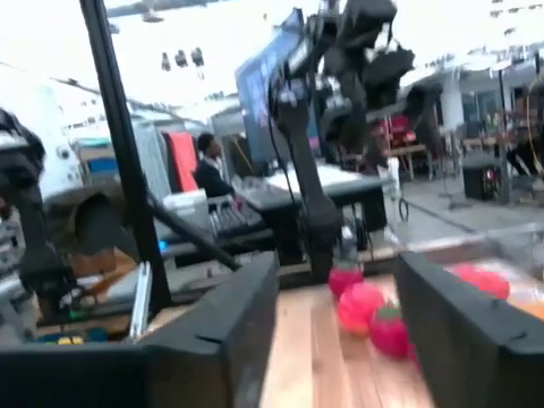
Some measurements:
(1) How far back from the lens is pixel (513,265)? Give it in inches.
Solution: 26.0 inches
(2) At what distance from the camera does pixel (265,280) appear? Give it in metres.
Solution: 0.085 metres
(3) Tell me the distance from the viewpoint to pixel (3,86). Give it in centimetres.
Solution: 368.7 centimetres
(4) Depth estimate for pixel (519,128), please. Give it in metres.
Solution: 3.744 metres
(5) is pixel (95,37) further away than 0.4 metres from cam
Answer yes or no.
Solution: yes
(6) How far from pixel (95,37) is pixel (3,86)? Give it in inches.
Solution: 147.2 inches
